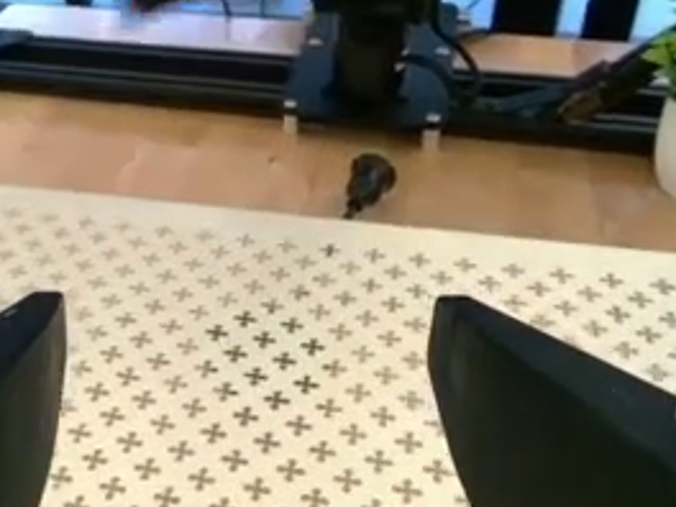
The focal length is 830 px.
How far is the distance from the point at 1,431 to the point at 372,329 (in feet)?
0.751

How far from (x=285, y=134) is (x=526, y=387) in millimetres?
593

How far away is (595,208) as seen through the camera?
0.608 metres

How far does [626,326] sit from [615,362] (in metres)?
0.018

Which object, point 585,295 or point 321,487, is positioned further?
point 585,295

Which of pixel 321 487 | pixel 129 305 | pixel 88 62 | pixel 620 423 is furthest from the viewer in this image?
pixel 88 62

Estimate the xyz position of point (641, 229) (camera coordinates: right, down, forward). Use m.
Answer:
(0.195, -0.018, 0.595)

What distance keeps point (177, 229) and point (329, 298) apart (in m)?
0.070

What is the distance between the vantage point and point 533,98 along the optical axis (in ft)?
2.185

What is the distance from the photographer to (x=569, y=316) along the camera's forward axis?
1.007 ft

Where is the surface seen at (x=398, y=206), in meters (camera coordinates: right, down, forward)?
(0.040, -0.034, 0.601)

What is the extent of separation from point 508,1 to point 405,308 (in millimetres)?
791

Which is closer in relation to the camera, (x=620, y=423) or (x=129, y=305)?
(x=620, y=423)

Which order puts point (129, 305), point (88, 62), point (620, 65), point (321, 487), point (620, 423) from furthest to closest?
point (88, 62) > point (620, 65) > point (129, 305) > point (321, 487) > point (620, 423)

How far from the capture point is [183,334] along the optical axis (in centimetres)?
29.2

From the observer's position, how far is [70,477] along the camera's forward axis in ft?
0.794

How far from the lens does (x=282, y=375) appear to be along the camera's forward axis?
0.923 ft

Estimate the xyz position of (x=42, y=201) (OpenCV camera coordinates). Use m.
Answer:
(-0.127, -0.022, 0.341)

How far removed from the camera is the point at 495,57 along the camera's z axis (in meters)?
0.748

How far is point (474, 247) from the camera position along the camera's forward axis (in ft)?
1.094

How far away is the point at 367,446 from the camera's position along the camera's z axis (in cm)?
26.3

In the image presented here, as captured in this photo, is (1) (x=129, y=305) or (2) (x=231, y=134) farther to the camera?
(2) (x=231, y=134)

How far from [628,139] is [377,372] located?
1.389 ft
